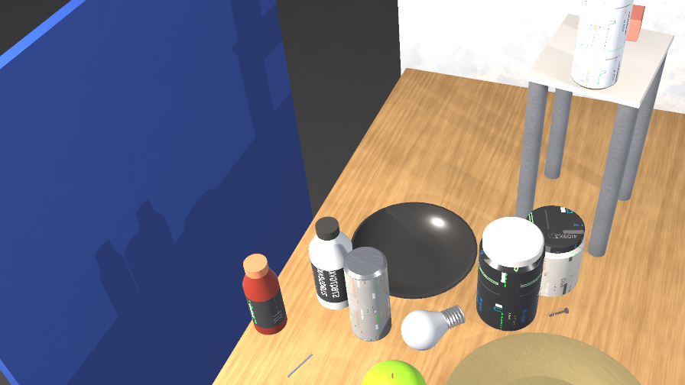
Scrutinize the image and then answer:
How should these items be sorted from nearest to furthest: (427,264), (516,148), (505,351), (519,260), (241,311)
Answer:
(519,260), (505,351), (427,264), (516,148), (241,311)

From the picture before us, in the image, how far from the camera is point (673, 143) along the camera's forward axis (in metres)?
1.18

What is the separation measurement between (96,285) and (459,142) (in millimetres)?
622

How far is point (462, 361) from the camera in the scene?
35.61 inches

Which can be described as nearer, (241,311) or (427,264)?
(427,264)

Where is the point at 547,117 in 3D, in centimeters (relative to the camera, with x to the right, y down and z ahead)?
(35.0, -12.9, 125.5)

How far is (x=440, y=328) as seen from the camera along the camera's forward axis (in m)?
0.92

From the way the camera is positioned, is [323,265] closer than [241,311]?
Yes

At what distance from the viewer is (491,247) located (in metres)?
0.87

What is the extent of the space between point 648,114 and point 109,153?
29.93 inches

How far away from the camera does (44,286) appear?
3.327 feet

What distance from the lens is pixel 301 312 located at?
100.5cm

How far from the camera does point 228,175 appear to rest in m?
1.42

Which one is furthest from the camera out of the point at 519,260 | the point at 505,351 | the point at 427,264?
the point at 427,264

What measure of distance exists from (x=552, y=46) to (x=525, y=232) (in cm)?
24.1

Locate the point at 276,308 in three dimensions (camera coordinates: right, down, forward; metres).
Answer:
(-0.086, 0.150, 0.954)

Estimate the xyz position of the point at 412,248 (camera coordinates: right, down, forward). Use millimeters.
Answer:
(101, 81, 1065)

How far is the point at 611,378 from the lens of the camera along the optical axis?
0.88 meters

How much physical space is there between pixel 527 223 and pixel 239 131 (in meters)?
0.69

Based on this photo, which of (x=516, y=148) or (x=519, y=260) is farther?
(x=516, y=148)

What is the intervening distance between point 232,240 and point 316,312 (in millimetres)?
529

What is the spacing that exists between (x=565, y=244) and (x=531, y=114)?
16.8 cm

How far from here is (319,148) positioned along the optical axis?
7.581ft
